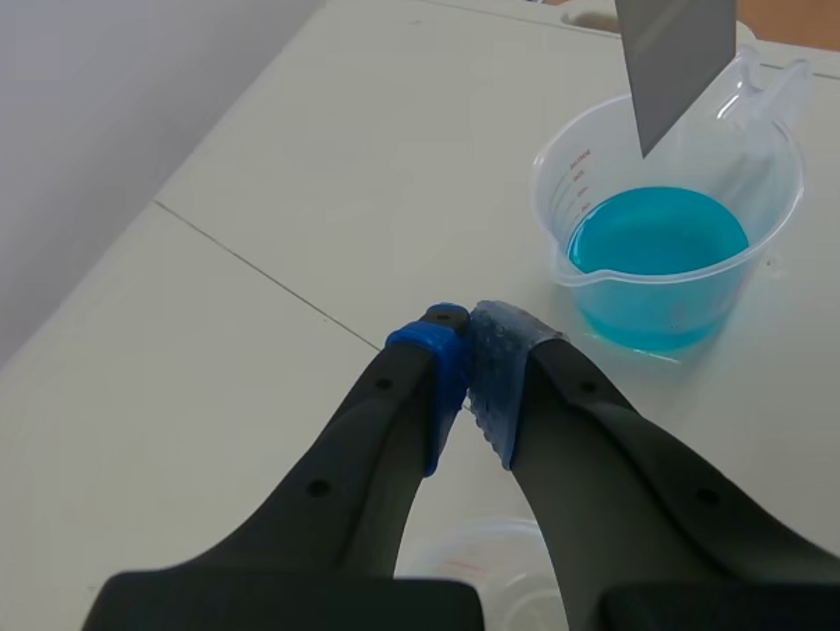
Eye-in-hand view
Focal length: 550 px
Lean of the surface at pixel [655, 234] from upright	79°
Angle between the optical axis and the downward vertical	33°
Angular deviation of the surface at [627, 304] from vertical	5°
